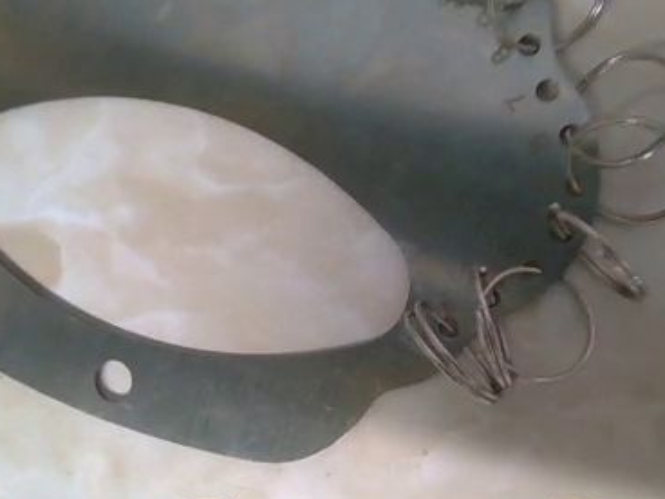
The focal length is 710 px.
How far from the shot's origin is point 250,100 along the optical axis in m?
0.153

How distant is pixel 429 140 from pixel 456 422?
2.21 inches

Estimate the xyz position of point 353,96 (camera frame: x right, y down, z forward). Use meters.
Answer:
(0.004, -0.031, 0.147)

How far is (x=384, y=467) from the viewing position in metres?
0.141

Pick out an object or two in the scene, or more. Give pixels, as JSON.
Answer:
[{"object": "keyring", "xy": [259, 62]}]

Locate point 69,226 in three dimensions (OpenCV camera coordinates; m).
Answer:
(-0.059, -0.005, 0.165)

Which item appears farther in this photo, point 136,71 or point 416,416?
point 136,71

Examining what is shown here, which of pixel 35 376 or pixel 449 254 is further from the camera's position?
pixel 35 376

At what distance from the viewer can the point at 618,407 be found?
129mm

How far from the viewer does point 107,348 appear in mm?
161

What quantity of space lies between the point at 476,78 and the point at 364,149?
26 millimetres

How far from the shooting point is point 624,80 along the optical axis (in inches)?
5.17

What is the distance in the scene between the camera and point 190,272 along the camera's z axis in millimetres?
156

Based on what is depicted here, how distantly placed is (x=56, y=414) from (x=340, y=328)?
0.070 metres

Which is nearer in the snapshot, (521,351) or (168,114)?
(521,351)

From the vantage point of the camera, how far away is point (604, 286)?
131 mm

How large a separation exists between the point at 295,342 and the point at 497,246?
0.046 meters

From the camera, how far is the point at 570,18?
135 millimetres
